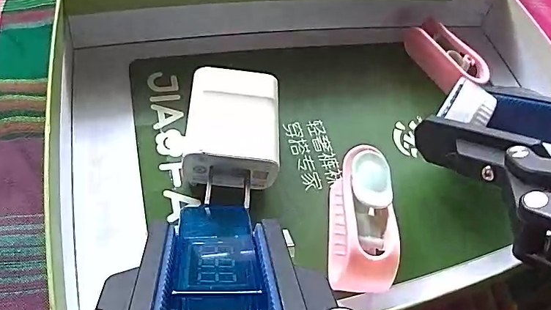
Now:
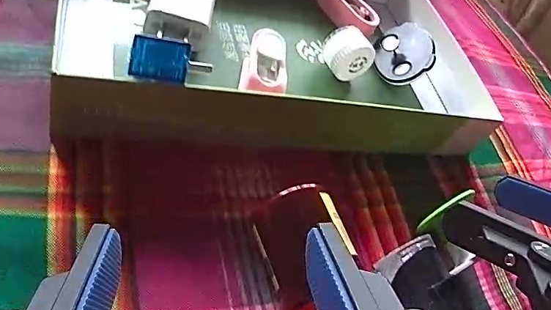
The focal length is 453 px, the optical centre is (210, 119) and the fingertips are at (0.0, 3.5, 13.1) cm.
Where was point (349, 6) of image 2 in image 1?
[448, 55]
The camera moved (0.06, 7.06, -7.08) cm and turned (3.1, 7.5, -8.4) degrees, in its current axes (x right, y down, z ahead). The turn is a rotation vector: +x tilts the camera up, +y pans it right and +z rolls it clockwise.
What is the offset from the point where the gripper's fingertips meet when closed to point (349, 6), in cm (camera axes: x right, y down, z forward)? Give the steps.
In image 1: (448, 55)
Lens distortion: large, but it mostly cancels out here
Corrected for the turn = (448, 55) rotated by (-3.1, -7.5, 8.4) degrees = (381, 112)
Shift in y = 112 - 6 = 106 px
Pixels from centre = 112 - 119 = -7 px
Depth = (focal length × move down - pixels from centre × move ahead) / shift = (453 × 7.06 - (-7) × (-7.08)) / 106 = (3198.18 - 49.56) / 106 = 3148.62 / 106 = 29.7 cm
Right of the camera ≈ 9.7 cm
Down from the camera ≈ -7.8 cm
From the fingertips = (right, down, depth) - fingertips = (9.7, -7.8, 29.7) - (0.0, 3.5, 13.1) = (9.7, -11.3, 16.6) cm
Between the fingers? no
